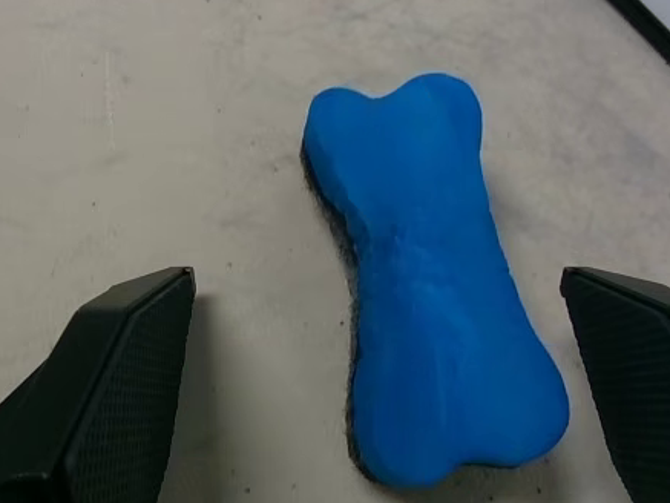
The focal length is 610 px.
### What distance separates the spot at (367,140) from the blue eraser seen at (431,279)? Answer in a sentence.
The estimated distance from the blue eraser seen at (431,279) to the spot at (367,140) is 31 mm.

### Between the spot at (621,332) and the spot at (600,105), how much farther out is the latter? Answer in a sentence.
The additional distance from the camera to the spot at (600,105), beyond the spot at (621,332), is 63 mm.

